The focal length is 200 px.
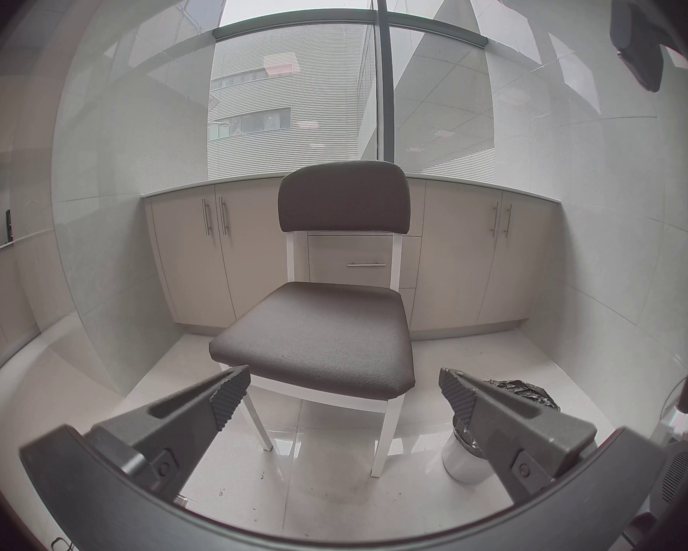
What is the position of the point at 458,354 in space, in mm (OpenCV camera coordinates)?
(579, 398, 909)

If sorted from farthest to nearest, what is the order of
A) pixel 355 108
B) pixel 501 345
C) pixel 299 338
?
pixel 355 108 > pixel 501 345 > pixel 299 338

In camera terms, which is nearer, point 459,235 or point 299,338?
point 299,338

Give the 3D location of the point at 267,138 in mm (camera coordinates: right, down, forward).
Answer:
(-478, -853, 1062)

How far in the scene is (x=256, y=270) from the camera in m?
0.800

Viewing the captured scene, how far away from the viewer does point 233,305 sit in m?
0.860

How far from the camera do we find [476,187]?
2.278 feet

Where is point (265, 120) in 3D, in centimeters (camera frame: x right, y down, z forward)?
(-48.9, -96.5, 102.0)

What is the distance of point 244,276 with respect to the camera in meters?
0.809

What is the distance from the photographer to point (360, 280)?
0.832 meters

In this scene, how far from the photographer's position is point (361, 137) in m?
1.079

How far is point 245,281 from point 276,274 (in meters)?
0.148

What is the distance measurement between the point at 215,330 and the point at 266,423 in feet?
2.065

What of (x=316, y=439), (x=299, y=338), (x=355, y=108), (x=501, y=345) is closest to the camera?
(x=299, y=338)

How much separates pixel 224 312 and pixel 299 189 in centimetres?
69.2

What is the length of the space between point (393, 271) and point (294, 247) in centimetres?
32.2

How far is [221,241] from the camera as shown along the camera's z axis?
0.746m

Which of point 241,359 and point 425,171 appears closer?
point 241,359

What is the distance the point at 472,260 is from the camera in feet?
2.655

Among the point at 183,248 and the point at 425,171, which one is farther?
the point at 425,171

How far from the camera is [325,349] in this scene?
329mm

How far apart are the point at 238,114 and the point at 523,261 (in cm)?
186.0

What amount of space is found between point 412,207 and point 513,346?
3.182 ft
